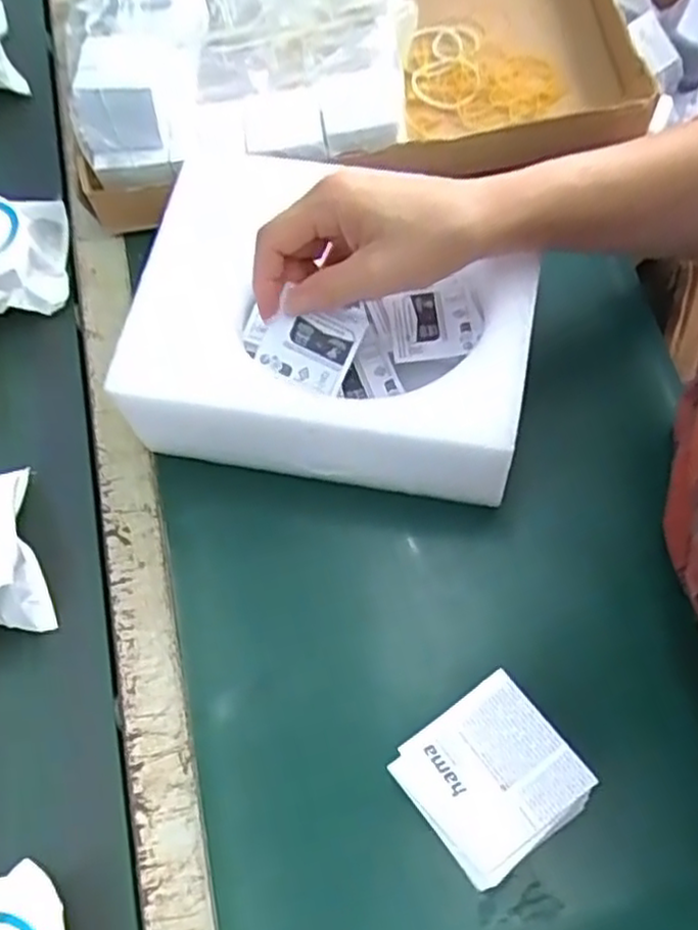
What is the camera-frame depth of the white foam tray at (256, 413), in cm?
45.1
